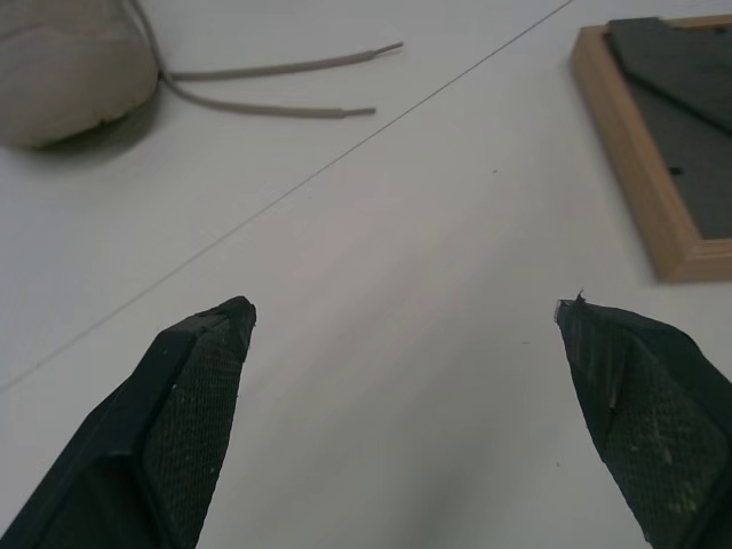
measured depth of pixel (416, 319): 8 inches
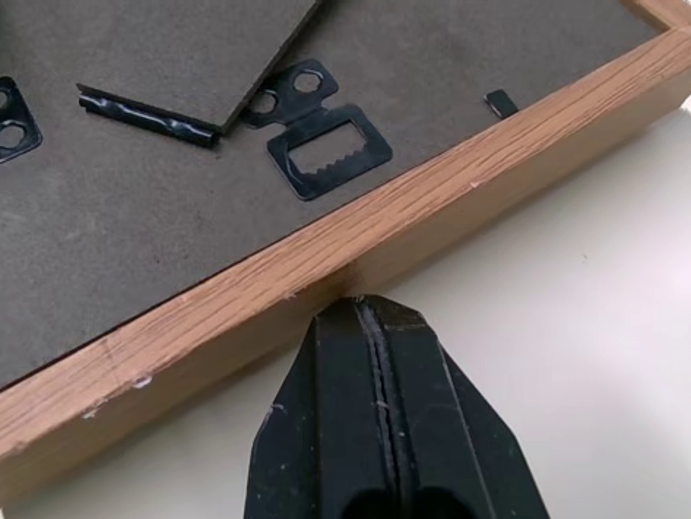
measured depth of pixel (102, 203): 4 inches
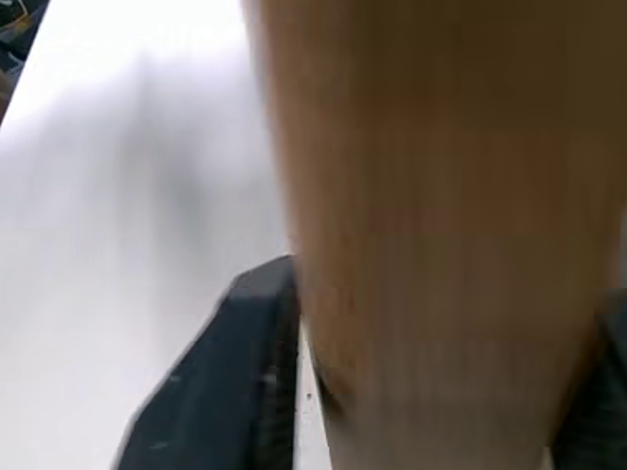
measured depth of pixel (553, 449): 3 inches
